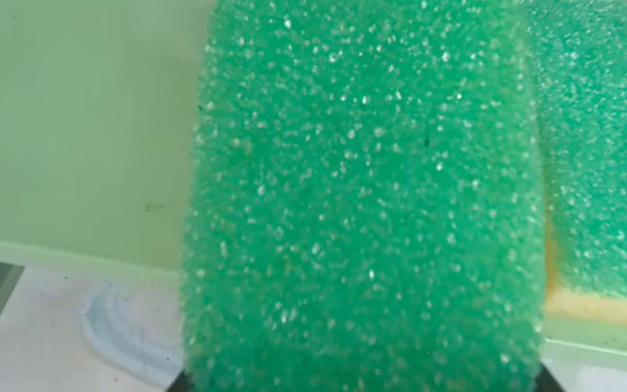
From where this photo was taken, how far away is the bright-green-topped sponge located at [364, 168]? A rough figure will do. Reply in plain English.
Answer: Its depth is about 0.09 metres.
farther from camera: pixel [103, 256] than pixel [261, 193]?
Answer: yes
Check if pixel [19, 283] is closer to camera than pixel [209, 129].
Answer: no
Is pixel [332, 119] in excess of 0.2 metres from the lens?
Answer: no
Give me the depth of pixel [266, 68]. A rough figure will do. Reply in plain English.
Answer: I'd estimate 0.09 metres.
